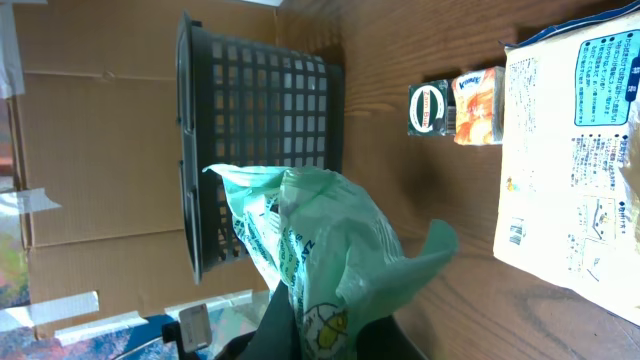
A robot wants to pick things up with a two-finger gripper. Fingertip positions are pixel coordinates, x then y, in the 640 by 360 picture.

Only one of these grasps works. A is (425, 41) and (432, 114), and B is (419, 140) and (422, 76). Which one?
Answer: B

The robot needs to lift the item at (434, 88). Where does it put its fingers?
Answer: [[427, 72], [435, 145]]

